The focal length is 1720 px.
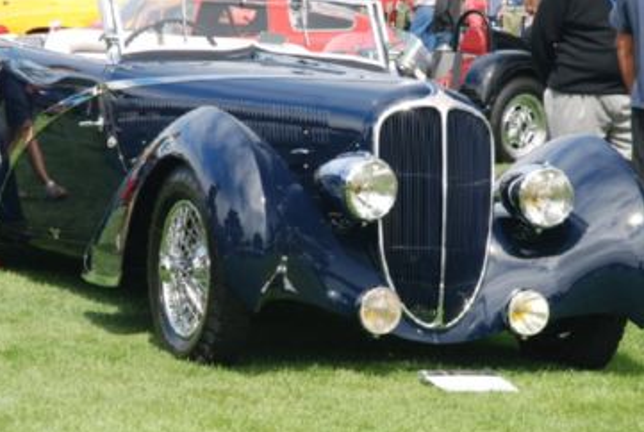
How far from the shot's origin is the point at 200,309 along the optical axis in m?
6.64

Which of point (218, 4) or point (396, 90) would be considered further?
point (218, 4)

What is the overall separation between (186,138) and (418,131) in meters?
0.91

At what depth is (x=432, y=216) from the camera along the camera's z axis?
262 inches

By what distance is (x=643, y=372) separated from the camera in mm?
6979

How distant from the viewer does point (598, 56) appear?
898 cm

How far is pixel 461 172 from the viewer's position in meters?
6.70

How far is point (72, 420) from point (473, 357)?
6.79 feet

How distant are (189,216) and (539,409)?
1598 millimetres

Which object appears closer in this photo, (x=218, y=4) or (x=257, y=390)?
(x=257, y=390)

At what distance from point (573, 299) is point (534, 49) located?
2.78m

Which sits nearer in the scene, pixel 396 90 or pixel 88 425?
pixel 88 425

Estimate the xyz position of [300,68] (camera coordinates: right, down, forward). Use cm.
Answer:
(-10, -66, 769)

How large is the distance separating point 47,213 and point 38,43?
46.5 inches

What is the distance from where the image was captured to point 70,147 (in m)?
8.22

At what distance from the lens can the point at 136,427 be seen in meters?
5.55

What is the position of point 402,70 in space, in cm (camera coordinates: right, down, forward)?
(40, -72, 853)

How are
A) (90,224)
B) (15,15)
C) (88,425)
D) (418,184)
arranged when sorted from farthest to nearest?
(15,15) → (90,224) → (418,184) → (88,425)

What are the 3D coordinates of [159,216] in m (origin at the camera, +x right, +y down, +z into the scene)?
(-0.66, 0.00, 6.95)

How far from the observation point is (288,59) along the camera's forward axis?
8106 millimetres

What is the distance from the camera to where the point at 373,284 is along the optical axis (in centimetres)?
642

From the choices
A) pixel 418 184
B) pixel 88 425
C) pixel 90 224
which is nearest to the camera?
pixel 88 425

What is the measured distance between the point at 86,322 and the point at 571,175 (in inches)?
86.7
